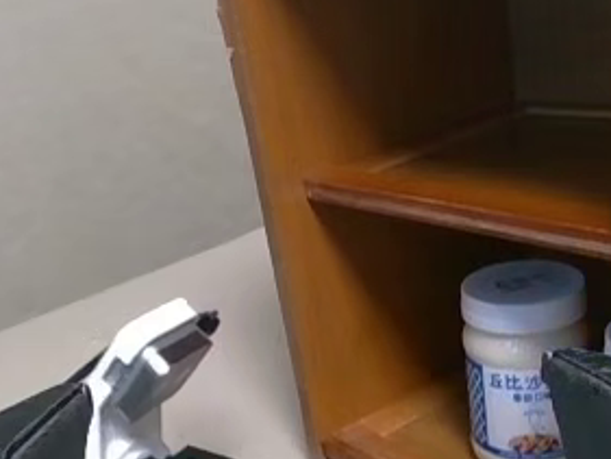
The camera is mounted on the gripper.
Question: Distance of pixel (x=488, y=355) from the lens?
A: 38 centimeters
B: 18 centimeters
Answer: A

Question: What's nearer the camera in this picture, pixel (x=33, y=407) or pixel (x=492, y=355)?
A: pixel (x=33, y=407)
B: pixel (x=492, y=355)
Answer: A

Question: Which is at less depth: pixel (x=46, y=175) or pixel (x=329, y=325)?
A: pixel (x=46, y=175)
B: pixel (x=329, y=325)
Answer: B

